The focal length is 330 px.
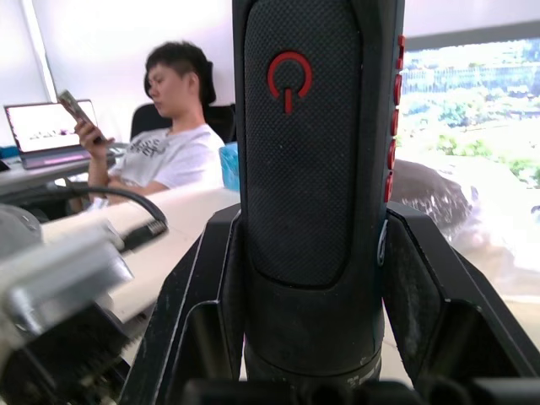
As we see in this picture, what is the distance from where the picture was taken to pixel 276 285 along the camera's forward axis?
0.077 m

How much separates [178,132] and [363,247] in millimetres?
965

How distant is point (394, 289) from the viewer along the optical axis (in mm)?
76

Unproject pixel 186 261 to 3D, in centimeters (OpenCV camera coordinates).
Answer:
(-1.8, 1.3, 7.0)

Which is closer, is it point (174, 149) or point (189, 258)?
point (189, 258)

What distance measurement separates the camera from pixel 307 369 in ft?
0.272

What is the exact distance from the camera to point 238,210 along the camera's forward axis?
3.51 inches

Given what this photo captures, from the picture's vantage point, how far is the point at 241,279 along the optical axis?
7.9 cm

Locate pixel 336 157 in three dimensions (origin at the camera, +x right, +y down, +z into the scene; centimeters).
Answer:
(1.3, -0.8, 6.7)

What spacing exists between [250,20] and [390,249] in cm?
5.9

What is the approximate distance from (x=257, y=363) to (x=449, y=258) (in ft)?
0.187

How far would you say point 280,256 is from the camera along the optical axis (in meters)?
0.075

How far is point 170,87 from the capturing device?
0.956 meters

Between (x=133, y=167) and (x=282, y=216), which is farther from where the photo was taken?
(x=133, y=167)

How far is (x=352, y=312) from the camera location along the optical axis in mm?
78

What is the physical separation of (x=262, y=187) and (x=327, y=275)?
0.080 feet

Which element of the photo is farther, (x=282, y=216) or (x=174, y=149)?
(x=174, y=149)

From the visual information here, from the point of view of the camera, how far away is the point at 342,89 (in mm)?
63

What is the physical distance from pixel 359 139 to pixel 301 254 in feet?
0.090

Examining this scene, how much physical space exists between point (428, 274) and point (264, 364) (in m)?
0.051

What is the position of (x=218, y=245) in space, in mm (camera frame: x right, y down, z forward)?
(-12, 10, 74)
